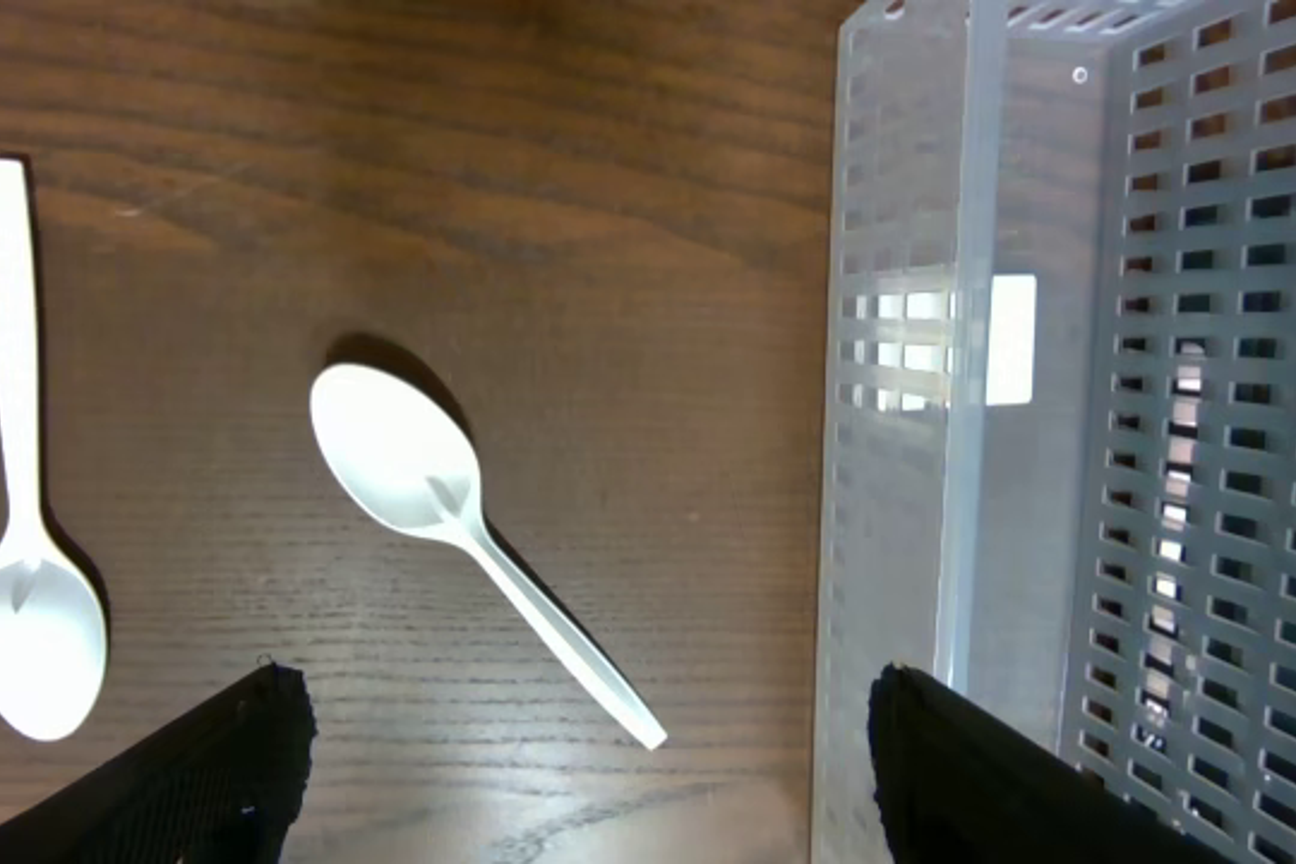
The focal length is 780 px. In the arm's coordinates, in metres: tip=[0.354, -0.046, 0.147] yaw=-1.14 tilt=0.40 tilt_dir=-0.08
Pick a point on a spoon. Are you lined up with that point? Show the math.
Spoon: at (397, 452)
Going straight down, the gripper lands at: (480, 487)
Offset right in the image ~ -0.025 m
Offset up in the image ~ 0.012 m
Image right, in the arm's axes = (cos(yaw), sin(yaw)) = (cos(-1.14), sin(-1.14)) = (0.418, -0.909)
Image up, in the arm's axes = (-sin(yaw), cos(yaw)) = (0.909, 0.418)
Move = offset right * image right + offset up * image up = -0.025 * (0.418, -0.909) + 0.012 * (0.909, 0.418) = (0.000, 0.028) m
Goal = tip + move = (0.354, -0.046) + (0.000, 0.028) = (0.354, -0.018) m
Length of the move = sqrt(0.000**2 + 0.028**2) = 0.028 m
Lined up (within 0.02 m)? 0.028 >= 0.02, so no
